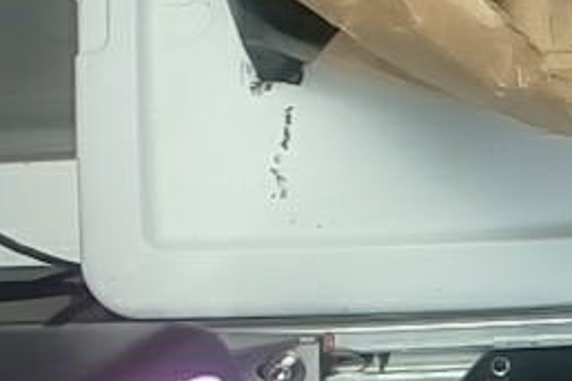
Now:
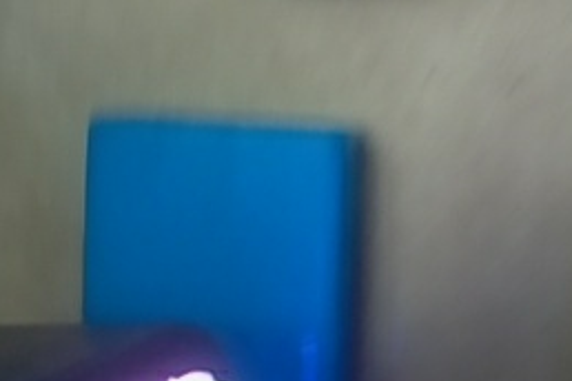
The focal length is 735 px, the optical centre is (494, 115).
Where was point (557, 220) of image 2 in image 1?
out of view
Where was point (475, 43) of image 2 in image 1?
out of view
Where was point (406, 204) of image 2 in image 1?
out of view
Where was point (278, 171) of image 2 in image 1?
out of view
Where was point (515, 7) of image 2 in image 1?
out of view
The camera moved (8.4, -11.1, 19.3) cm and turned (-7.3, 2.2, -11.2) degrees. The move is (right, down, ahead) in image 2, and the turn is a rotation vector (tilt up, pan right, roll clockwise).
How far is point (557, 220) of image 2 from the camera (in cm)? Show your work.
In image 1: out of view, so can't triangulate
Depth by eye ≈ 9.4 cm
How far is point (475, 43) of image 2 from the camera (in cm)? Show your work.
In image 1: out of view, so can't triangulate
Depth by eye ≈ 9.3 cm
